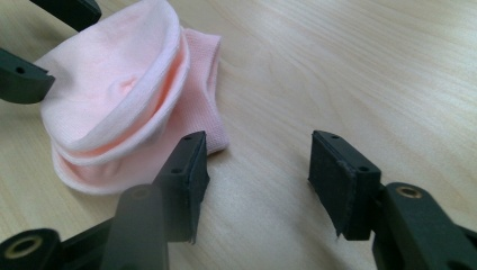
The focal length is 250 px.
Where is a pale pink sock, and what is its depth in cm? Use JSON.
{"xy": [129, 99], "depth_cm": 8.7}
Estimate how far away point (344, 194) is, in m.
0.071
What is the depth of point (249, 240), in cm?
9.7
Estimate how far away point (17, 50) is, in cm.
15.3
